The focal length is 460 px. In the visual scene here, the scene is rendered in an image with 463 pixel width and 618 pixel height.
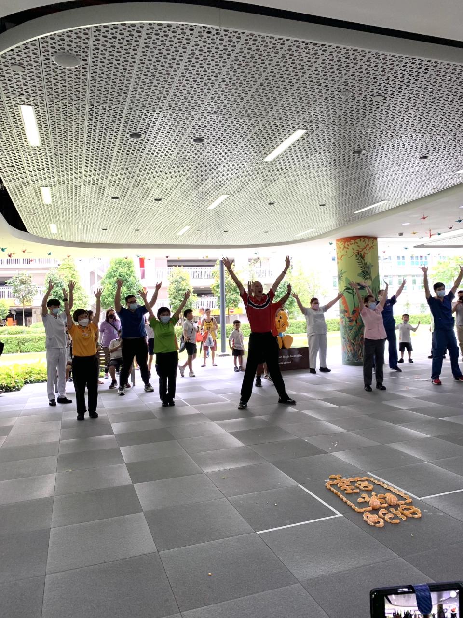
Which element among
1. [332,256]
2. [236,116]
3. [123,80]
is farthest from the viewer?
[332,256]

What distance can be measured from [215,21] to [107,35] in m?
0.85

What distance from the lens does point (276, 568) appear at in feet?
9.01

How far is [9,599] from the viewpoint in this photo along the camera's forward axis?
255 centimetres

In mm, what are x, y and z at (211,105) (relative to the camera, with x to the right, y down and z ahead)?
(-209, -2123, 4789)

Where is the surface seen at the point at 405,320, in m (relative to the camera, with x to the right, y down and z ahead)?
(4.64, 0.30, 12.27)

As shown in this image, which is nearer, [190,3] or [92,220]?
[190,3]

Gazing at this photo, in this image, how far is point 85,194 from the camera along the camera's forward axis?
7.98 m

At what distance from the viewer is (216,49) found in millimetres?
3754

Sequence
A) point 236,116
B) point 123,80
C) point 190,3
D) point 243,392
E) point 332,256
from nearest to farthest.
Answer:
point 190,3
point 123,80
point 236,116
point 243,392
point 332,256

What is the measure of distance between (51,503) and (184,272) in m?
28.9

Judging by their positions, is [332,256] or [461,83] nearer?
[461,83]

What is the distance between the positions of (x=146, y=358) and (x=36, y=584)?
633 cm

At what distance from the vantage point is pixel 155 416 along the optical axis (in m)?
6.97

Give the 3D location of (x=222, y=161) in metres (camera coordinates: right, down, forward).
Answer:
(-0.13, -2.12, 6.60)

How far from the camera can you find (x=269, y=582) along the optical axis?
8.54 ft

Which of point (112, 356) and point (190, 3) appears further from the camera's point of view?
point (112, 356)

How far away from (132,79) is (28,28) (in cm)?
94

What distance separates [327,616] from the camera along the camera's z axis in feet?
7.55

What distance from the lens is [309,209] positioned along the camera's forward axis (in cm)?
966

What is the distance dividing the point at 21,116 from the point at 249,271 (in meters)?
28.0

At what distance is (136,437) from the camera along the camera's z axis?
582 cm

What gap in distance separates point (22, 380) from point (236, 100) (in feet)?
29.2
